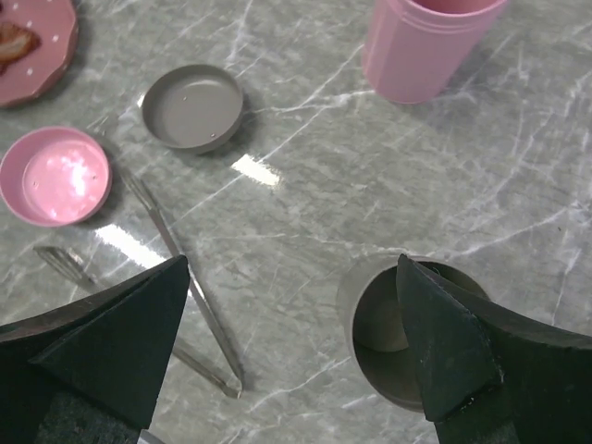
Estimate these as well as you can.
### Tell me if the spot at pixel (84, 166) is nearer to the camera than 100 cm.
yes

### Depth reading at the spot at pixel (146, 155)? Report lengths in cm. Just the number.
42.4

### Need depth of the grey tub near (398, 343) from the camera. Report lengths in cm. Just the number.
38.9

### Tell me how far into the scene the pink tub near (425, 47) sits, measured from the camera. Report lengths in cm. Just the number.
29.9

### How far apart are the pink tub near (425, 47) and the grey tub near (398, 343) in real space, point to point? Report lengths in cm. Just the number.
29.0

